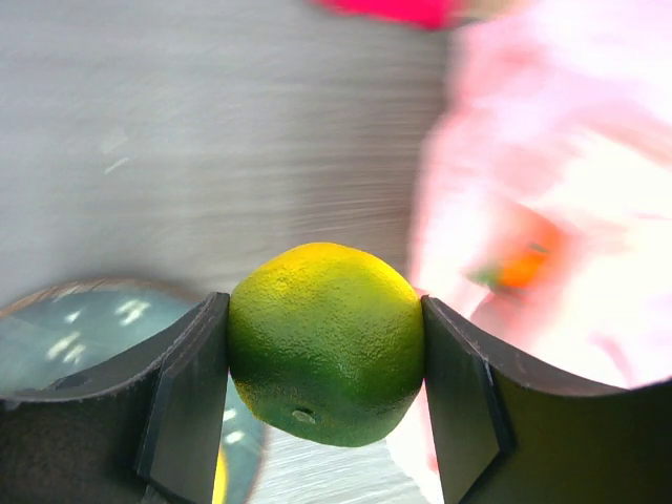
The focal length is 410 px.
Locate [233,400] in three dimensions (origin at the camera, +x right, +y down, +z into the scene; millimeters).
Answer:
(-75, 107, 299)

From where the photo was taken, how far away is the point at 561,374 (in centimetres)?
7.9

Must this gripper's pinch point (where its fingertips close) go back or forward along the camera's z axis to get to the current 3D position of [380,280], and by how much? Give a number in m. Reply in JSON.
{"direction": "back", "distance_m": 0.022}

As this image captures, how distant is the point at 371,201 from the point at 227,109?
5.46 inches

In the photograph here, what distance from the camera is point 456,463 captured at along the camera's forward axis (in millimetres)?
102

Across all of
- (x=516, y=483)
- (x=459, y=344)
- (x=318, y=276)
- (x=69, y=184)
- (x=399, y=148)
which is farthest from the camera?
(x=399, y=148)

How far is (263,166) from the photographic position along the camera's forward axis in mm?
329

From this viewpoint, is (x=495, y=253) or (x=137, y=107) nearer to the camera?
(x=137, y=107)

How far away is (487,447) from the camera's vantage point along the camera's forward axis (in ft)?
0.267

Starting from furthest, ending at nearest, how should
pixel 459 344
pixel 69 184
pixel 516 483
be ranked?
pixel 69 184 > pixel 459 344 > pixel 516 483

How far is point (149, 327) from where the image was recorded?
285 millimetres

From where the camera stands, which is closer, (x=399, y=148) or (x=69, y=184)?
(x=69, y=184)

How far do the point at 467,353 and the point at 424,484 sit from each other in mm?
337

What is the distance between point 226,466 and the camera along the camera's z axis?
11.66 inches

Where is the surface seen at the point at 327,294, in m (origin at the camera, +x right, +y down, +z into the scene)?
(-0.003, 0.012, 0.120)

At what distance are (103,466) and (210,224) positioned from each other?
0.266m

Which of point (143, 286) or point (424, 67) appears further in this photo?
point (424, 67)

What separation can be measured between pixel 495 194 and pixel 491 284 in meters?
0.076

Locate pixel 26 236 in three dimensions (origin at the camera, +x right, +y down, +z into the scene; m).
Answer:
(-0.210, -0.012, 0.276)

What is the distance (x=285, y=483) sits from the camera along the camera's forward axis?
1.082 feet

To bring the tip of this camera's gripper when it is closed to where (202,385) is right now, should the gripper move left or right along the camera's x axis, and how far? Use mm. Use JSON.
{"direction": "left", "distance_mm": 31}

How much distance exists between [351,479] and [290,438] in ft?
0.223

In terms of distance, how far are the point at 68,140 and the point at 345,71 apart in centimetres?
22.1

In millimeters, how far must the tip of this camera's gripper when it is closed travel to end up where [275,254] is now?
189

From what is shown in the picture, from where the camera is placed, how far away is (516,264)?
0.352 m

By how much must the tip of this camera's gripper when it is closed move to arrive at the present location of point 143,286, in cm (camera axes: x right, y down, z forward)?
(-13.8, 0.5, 15.0)

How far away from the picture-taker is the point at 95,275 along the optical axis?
289mm
